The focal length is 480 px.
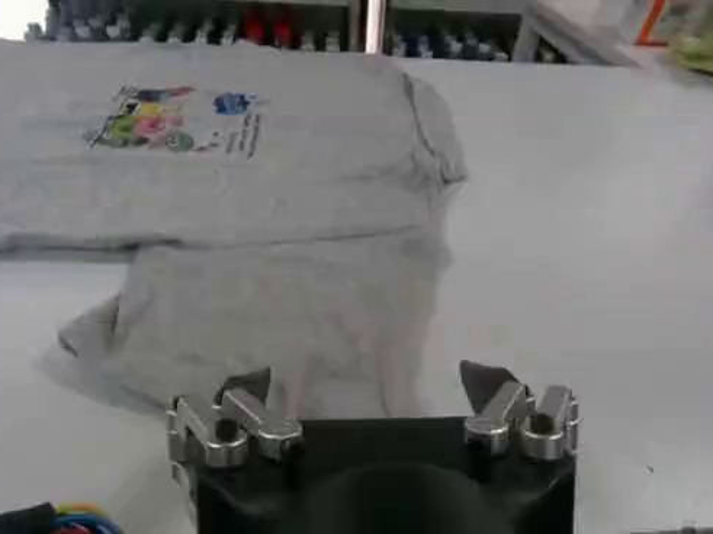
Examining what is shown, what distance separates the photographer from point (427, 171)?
409 mm

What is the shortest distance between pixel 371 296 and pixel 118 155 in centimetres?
25.6

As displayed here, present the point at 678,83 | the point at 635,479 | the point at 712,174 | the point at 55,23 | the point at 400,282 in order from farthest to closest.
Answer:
the point at 55,23 → the point at 678,83 → the point at 712,174 → the point at 400,282 → the point at 635,479

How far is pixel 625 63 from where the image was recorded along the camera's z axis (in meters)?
0.74

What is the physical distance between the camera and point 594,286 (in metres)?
0.32

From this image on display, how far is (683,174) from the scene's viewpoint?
1.461 feet

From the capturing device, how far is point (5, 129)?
0.42 metres

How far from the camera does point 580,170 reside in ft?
1.43

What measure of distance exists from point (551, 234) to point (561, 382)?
0.454 ft

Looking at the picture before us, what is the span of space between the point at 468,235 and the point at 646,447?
173mm

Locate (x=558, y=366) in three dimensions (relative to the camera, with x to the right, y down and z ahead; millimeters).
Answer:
(111, 55, 263)

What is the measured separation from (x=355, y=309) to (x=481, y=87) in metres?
0.41

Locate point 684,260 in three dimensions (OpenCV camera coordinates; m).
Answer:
(0.237, -0.005, 0.345)

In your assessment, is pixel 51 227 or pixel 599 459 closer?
pixel 599 459

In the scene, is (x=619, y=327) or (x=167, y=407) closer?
(x=167, y=407)

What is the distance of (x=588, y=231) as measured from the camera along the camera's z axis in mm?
363

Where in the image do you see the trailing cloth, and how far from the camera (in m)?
(278, 319), 0.271 m

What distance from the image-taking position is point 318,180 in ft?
1.27
